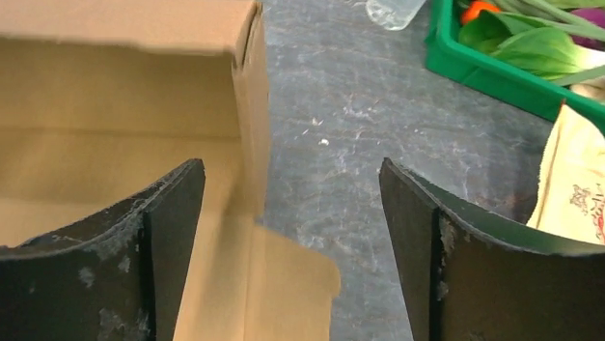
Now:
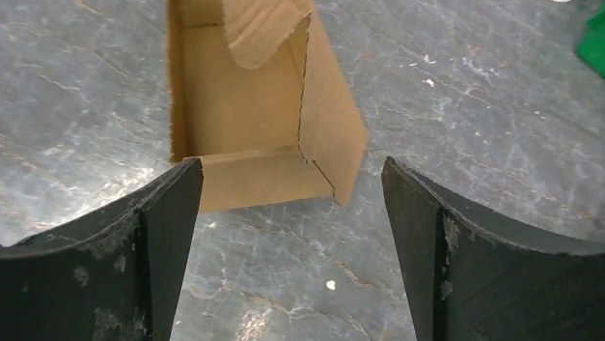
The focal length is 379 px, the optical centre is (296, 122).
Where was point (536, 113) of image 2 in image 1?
[416, 131]
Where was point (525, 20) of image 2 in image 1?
[380, 55]
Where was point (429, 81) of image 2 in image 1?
[324, 141]
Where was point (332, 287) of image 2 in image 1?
out of view
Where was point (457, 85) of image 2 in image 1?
[348, 134]
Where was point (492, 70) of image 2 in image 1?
[370, 108]
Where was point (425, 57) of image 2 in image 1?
[312, 121]
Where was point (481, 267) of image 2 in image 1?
on the gripper
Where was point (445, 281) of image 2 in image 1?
on the gripper
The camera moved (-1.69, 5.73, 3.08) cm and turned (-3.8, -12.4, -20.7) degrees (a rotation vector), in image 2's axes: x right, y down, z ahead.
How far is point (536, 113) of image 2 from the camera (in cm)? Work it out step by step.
Same point in image 1: (416, 131)
Lens distortion: small
With the camera's turn undone = (416, 131) rotated by (3.8, 12.4, 20.7) degrees = (504, 167)
Shift in y = 167 - 113 = 54 px
Pixels from centre = 167 - 122 = 45 px
Depth = (focal length * move down - pixels from centre * move ahead) / shift = (379 * 5.73 - 45 * 3.08) / 54 = (2171.67 - 138.6) / 54 = 2033.07 / 54 = 37.6 cm
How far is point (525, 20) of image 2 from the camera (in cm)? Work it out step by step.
Same point in image 1: (380, 55)
Lens distortion: small
With the camera's turn undone = (380, 55) rotated by (3.8, 12.4, 20.7) degrees = (497, 76)
Shift in y = 76 - 20 = 56 px
Pixels from centre = 76 - 122 = -46 px
Depth = (focal length * move down - pixels from centre * move ahead) / shift = (379 * 5.73 - (-46) * 3.08) / 56 = (2171.67 - (-141.68)) / 56 = 2313.35 / 56 = 41.3 cm
